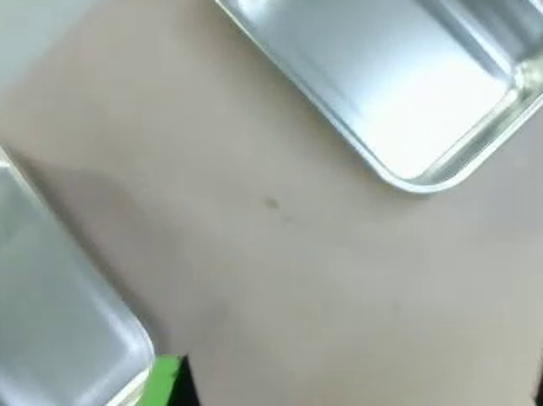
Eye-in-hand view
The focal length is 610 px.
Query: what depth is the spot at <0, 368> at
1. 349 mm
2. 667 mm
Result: 1
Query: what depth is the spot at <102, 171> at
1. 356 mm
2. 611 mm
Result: 1
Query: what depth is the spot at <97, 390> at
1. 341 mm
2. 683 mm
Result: 1
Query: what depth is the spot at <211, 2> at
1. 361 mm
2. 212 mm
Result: 1
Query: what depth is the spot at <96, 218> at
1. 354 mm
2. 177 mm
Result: 1
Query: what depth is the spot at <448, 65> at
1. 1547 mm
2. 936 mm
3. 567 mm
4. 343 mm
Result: 4
